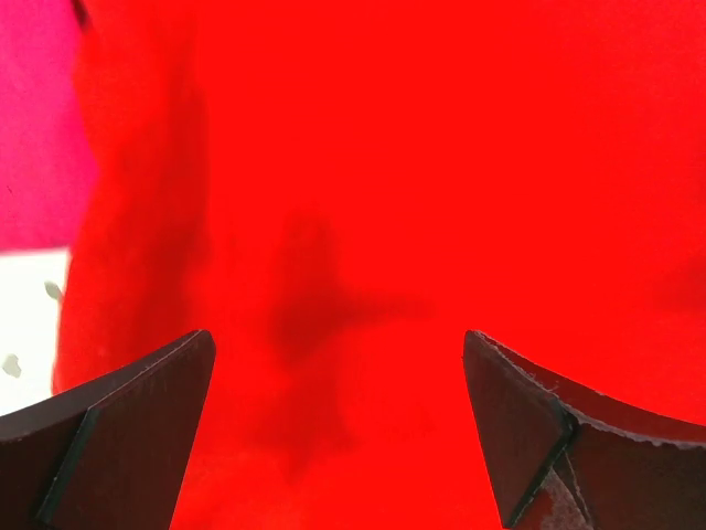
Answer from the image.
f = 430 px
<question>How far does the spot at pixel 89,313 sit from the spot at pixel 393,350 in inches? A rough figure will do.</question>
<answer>6 in</answer>
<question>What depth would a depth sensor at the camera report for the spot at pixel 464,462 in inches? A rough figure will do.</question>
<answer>9 in</answer>
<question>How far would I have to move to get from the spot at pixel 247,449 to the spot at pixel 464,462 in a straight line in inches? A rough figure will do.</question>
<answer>5 in</answer>
